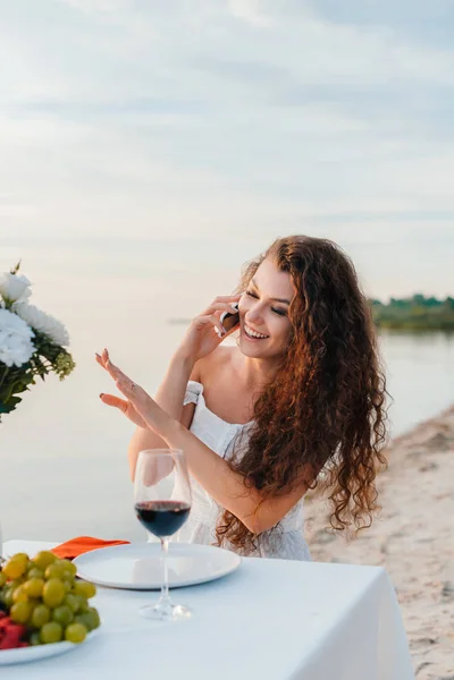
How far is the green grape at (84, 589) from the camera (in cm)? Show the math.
Edges: (73, 585), (95, 594)
Real size ≈ 3.7 cm
Size in the image = √((95 − 73)² + (594 − 585)²) = 24 px
Focal length ≈ 880 px
Depth = focal length × real size / size in the image = 880 × 3.7 / 24 = 135.7 cm
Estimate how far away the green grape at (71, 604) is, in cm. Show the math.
Edges: (73, 594), (73, 614)
Real size ≈ 3.0 cm
Size in the image = 614 − 594 = 20 px
Depth = focal length × real size / size in the image = 880 × 3.0 / 20 = 132.0 cm
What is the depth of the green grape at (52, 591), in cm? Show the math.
Edges: (53, 578), (53, 608)
Real size ≈ 4.5 cm
Size in the image = 608 − 578 = 30 px
Depth = focal length × real size / size in the image = 880 × 4.5 / 30 = 132.0 cm
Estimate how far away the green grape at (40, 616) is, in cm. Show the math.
Edges: (39, 604), (39, 628)
Real size ≈ 3.7 cm
Size in the image = 628 − 604 = 24 px
Depth = focal length × real size / size in the image = 880 × 3.7 / 24 = 135.7 cm
